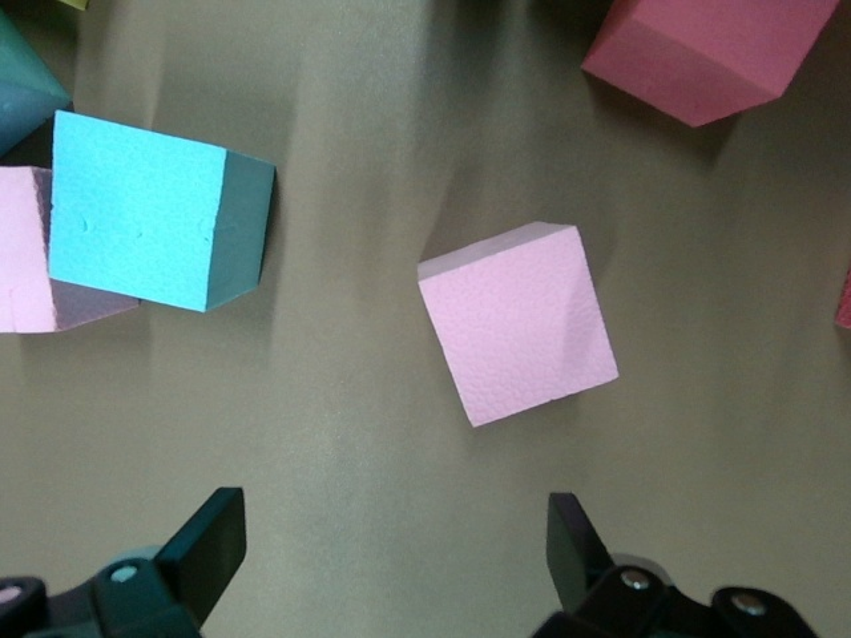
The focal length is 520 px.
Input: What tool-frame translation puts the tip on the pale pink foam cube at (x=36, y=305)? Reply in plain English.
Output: From the current fingertip position, the pale pink foam cube at (x=36, y=305) is reached by moving 0.136 m left, 0.067 m up and 0.032 m forward.
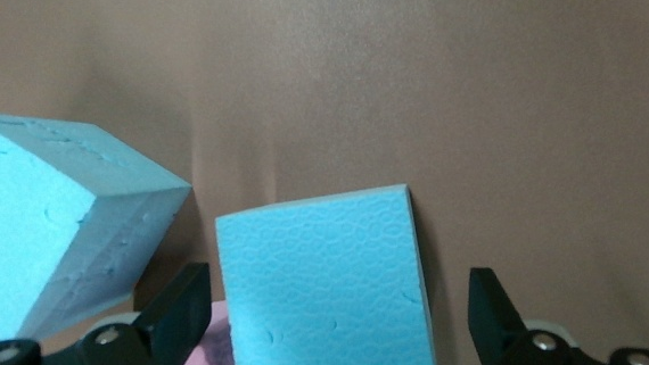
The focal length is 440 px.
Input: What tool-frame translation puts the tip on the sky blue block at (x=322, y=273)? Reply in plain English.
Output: From the current fingertip position, the sky blue block at (x=322, y=273) is reached by moving 0.003 m left, 0.021 m up and 0.033 m back.
